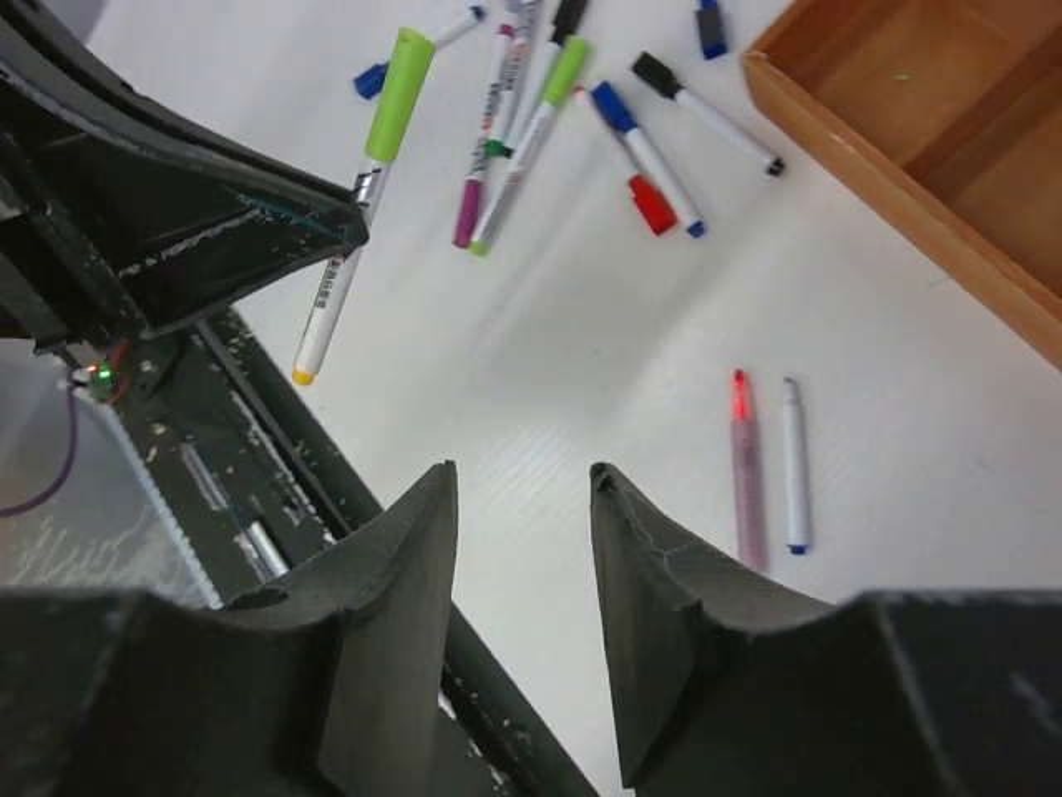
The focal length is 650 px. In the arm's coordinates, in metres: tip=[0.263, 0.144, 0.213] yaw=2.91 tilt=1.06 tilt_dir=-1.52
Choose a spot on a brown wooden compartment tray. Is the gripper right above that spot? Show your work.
Brown wooden compartment tray: at (926, 100)
Spot straight below the gripper: (704, 469)
Error right in the picture ≈ 0.108 m
Error up in the picture ≈ 0.168 m
Picture right, in the arm's axes = (cos(yaw), sin(yaw)) = (cos(2.91), sin(2.91)) = (-0.973, 0.230)
Picture up, in the arm's axes = (-sin(yaw), cos(yaw)) = (-0.230, -0.973)
Move = error right · picture right + error up · picture up = 0.108 · (-0.973, 0.230) + 0.168 · (-0.230, -0.973) = (-0.144, -0.139) m
Target = tip + move = (0.263, 0.144) + (-0.144, -0.139) = (0.119, 0.005) m
Distance to move = √((-0.144)² + (-0.139)²) = 0.200 m
Lined up (within 0.02 m)? 0.200 ≥ 0.02, so no
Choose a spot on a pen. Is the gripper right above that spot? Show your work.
Pen: at (647, 67)
Spot straight below the gripper: (704, 469)
Error right in the picture ≈ -0.020 m
Error up in the picture ≈ 0.217 m
Picture right, in the arm's axes = (cos(yaw), sin(yaw)) = (cos(2.91), sin(2.91)) = (-0.973, 0.230)
Picture up, in the arm's axes = (-sin(yaw), cos(yaw)) = (-0.230, -0.973)
Move = error right · picture right + error up · picture up = -0.020 · (-0.973, 0.230) + 0.217 · (-0.230, -0.973) = (-0.030, -0.216) m
Target = tip + move = (0.263, 0.144) + (-0.030, -0.216) = (0.233, -0.072) m
Distance to move = √((-0.030)² + (-0.216)²) = 0.218 m
Lined up (within 0.02 m)? 0.218 ≥ 0.02, so no
